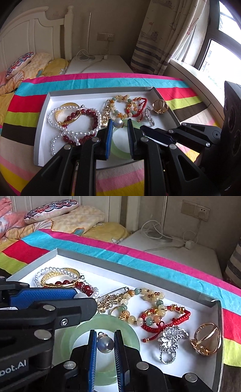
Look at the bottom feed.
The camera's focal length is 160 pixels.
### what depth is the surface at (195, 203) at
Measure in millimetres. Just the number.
744

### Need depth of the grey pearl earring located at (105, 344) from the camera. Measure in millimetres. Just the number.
112

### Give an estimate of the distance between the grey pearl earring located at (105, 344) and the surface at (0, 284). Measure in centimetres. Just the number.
9.0

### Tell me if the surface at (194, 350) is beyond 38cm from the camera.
no

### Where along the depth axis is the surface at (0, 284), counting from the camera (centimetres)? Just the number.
8.8

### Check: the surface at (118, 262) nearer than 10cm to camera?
no

